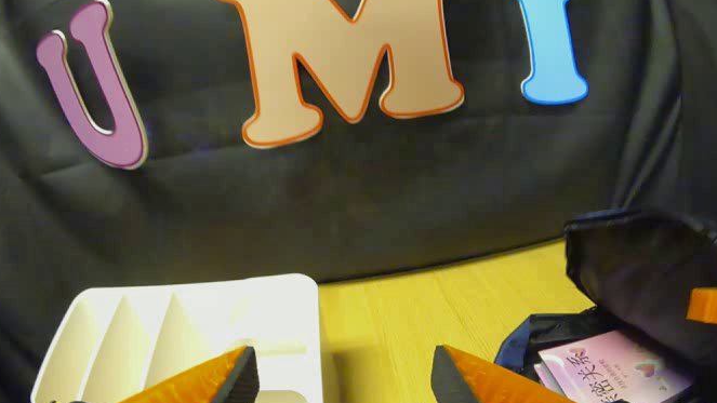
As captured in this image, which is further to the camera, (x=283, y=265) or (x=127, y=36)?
(x=283, y=265)

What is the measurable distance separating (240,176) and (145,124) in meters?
0.163

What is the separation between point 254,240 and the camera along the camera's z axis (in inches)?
19.43

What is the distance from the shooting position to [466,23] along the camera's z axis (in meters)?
0.386

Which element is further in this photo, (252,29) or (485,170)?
(485,170)

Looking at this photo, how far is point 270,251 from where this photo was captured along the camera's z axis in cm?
50.3

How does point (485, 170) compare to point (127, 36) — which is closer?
point (127, 36)

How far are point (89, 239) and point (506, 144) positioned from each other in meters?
0.712

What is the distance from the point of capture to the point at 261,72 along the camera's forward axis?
0.386m

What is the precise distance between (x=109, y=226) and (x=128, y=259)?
7.2 cm

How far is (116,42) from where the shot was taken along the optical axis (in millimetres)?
335

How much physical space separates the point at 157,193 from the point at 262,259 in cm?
19.8

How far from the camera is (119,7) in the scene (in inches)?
12.31

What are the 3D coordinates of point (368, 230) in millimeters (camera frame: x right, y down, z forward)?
(15, 50, 520)

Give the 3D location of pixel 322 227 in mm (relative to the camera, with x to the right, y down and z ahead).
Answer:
(-52, 43, 505)

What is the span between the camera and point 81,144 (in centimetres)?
40.5

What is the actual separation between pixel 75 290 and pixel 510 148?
0.842 meters

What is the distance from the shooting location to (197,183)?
0.451 meters

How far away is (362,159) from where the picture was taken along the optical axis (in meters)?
0.473

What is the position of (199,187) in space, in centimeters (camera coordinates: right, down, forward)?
(-22.5, -2.4, 45.4)

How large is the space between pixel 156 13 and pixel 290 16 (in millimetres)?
181
